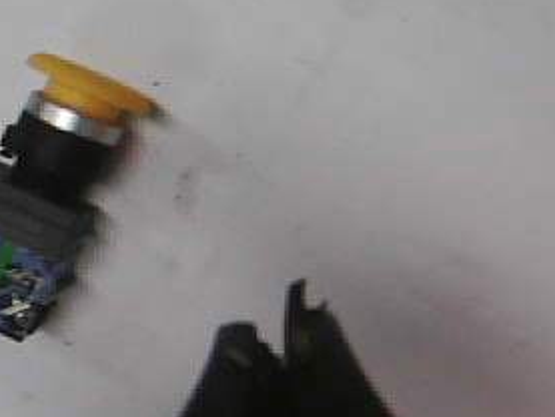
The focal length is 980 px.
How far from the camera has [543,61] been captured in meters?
0.301

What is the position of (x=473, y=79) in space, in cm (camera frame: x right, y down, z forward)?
(6.0, -4.0, 30.1)

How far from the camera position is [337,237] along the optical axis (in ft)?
0.995

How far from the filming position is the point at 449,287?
304 millimetres

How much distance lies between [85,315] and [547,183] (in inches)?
5.77

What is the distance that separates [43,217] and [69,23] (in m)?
0.064

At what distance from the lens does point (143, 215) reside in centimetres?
30.3

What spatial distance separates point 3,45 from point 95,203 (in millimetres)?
56

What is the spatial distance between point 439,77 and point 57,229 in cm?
12.3

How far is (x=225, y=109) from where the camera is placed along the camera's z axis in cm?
30.1

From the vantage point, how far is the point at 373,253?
30.3cm

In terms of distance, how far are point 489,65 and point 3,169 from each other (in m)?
0.149

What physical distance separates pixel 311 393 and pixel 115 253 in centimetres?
21.5

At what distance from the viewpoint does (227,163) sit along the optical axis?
302 mm

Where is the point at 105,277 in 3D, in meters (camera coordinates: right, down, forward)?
(-0.053, 0.021, 0.304)

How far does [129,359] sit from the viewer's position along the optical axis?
305 millimetres

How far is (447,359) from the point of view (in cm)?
30.5

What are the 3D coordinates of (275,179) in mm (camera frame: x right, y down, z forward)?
(-1, -9, 302)

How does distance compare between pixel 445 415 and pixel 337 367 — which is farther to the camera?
pixel 445 415

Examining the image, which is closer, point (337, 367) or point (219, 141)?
point (337, 367)
